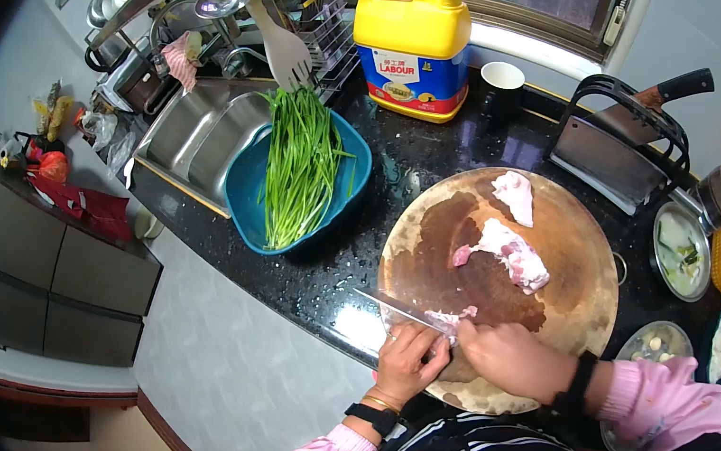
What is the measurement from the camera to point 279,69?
0.456m

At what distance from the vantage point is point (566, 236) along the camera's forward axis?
1.227 ft

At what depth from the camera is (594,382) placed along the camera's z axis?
18.0 centimetres

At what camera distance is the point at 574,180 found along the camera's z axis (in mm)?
438

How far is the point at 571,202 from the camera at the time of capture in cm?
39.0

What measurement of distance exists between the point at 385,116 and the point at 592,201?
44.9 cm

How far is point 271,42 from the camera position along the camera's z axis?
40.7 centimetres

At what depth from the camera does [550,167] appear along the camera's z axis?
0.461 m

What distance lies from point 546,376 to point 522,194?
291mm

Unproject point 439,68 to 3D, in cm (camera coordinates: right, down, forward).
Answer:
(11.7, -25.3, 40.8)

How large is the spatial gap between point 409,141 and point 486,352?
41.3cm

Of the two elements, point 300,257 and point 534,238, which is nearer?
point 534,238

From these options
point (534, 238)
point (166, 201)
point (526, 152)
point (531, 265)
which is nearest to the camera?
point (531, 265)

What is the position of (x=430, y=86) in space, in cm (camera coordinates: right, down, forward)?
(11.2, -23.9, 45.1)

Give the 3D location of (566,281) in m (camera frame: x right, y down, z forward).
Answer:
(0.304, 0.081, 0.351)

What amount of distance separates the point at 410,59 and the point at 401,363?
1.463ft

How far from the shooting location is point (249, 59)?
30.62 inches

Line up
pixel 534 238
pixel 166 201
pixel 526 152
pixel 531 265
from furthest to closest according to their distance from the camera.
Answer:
pixel 166 201, pixel 526 152, pixel 534 238, pixel 531 265

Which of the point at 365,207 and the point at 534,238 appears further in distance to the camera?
the point at 365,207

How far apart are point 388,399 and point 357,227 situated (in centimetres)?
28.6

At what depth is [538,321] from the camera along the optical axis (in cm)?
34.4

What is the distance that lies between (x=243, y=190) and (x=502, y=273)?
0.470 m

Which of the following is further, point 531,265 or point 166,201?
point 166,201
